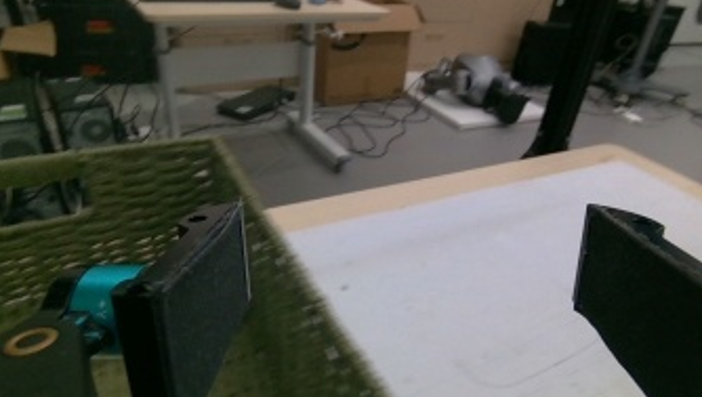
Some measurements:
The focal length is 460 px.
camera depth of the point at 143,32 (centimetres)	242.5
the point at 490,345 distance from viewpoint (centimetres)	35.3
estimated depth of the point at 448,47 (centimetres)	302.5
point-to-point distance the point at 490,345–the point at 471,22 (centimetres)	301.8
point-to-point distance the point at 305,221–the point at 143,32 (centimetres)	237.2
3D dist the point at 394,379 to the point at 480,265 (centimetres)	16.2
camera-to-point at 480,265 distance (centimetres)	43.6
